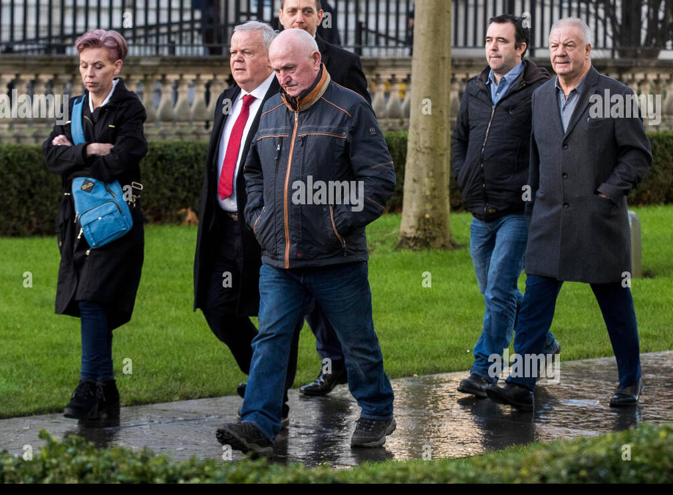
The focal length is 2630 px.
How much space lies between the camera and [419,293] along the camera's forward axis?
20.9m

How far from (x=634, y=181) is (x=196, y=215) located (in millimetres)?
14675

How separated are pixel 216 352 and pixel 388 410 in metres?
4.54

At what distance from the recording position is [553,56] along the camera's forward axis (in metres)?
13.7

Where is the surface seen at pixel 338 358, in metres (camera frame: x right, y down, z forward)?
(0.01, 0.63, 14.92)

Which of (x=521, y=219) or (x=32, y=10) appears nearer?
(x=521, y=219)

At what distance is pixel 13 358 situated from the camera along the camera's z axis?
640 inches

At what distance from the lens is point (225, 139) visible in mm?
13111

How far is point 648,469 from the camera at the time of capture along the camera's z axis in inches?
332

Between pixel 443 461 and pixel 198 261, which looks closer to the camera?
pixel 443 461

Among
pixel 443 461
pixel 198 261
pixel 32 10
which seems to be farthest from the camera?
pixel 32 10

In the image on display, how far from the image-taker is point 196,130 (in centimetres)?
2958

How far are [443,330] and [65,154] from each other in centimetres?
544

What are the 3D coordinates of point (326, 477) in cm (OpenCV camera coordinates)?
(-3, 74, 844)

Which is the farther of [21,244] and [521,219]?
[21,244]

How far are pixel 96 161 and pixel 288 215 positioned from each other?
6.63 ft

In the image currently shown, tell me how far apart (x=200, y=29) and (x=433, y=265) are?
864 centimetres

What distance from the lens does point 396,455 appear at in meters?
12.0

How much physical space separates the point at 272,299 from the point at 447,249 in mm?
12520

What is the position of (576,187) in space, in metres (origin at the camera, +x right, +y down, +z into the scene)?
(1.25, -0.31, 13.71)

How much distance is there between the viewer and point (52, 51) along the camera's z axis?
30.6m

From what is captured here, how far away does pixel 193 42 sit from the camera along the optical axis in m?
30.6

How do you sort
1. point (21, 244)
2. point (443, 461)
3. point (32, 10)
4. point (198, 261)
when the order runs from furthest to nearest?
1. point (32, 10)
2. point (21, 244)
3. point (198, 261)
4. point (443, 461)
